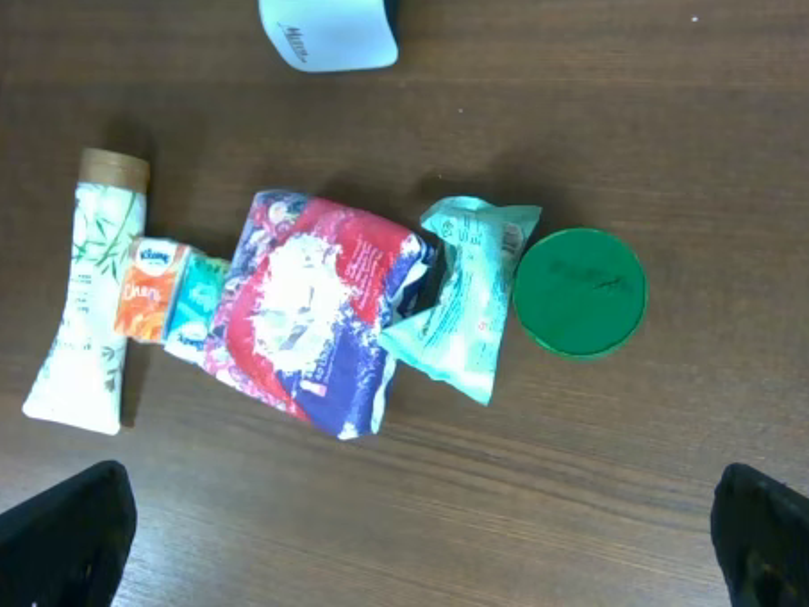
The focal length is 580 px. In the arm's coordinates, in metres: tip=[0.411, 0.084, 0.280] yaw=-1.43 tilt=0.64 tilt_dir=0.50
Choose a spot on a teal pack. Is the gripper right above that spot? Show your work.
Teal pack: pixel (447, 340)
Spot straight below the gripper: (531, 409)
Gap right in the image ≈ -0.046 m
Gap up in the image ≈ 0.042 m
Image right, in the arm's axes = (cos(yaw), sin(yaw)) = (cos(-1.43), sin(-1.43)) = (0.140, -0.990)
Image up, in the arm's axes = (-sin(yaw), cos(yaw)) = (0.990, 0.140)
Move = gap right · image right + gap up · image up = -0.046 · (0.140, -0.990) + 0.042 · (0.990, 0.140) = (0.035, 0.051) m
Target = tip + move = (0.411, 0.084) + (0.035, 0.051) = (0.446, 0.135) m
Distance to move = √(0.035² + 0.051²) = 0.062 m
Lined up (within 0.02 m)? 0.062 ≥ 0.02, so no
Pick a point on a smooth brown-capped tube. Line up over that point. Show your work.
Smooth brown-capped tube: pixel (118, 170)
Spot straight below the gripper: (531, 409)
Gap right in the image ≈ -0.294 m
Gap up in the image ≈ 0.169 m
Image right, in the arm's axes = (cos(yaw), sin(yaw)) = (cos(-1.43), sin(-1.43)) = (0.140, -0.990)
Image up, in the arm's axes = (-sin(yaw), cos(yaw)) = (0.990, 0.140)
Move = gap right · image right + gap up · image up = -0.294 · (0.140, -0.990) + 0.169 · (0.990, 0.140) = (0.126, 0.315) m
Target = tip + move = (0.411, 0.084) + (0.126, 0.315) = (0.537, 0.399) m
Distance to move = √(0.126² + 0.315²) = 0.339 m
Lined up before the move (within 0.02 m)? 0.339 ≥ 0.02, so no
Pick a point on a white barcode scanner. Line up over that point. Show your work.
White barcode scanner: pixel (327, 2)
Spot straight below the gripper: (531, 409)
Gap right in the image ≈ -0.120 m
Gap up in the image ≈ 0.262 m
Image right, in the arm's axes = (cos(yaw), sin(yaw)) = (cos(-1.43), sin(-1.43)) = (0.140, -0.990)
Image up, in the arm's axes = (-sin(yaw), cos(yaw)) = (0.990, 0.140)
Move = gap right · image right + gap up · image up = -0.120 · (0.140, -0.990) + 0.262 · (0.990, 0.140) = (0.243, 0.155) m
Target = tip + move = (0.411, 0.084) + (0.243, 0.155) = (0.654, 0.239) m
Distance to move = √(0.243² + 0.155²) = 0.288 m
Lined up before the move (within 0.02 m)? 0.288 ≥ 0.02, so no
